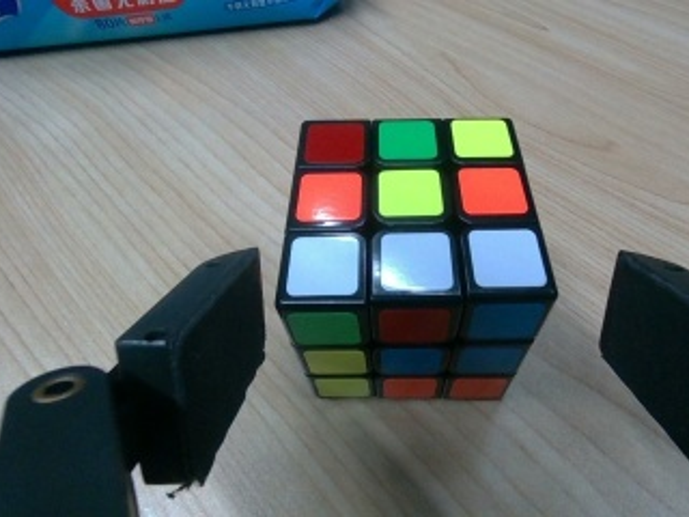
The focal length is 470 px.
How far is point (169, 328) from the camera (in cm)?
6.6
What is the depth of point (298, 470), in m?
0.125
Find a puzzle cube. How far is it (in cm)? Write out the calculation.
Location: (416, 285)
Edge pixels: (283, 258), (547, 258)
Apparent size = 547 - 283 = 264 px
Physical size ≈ 4.7 cm
Distance from the camera = focal length * physical size / apparent size = 470 * 4.7 / 264 = 8.4 cm
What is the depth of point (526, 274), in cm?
8.0
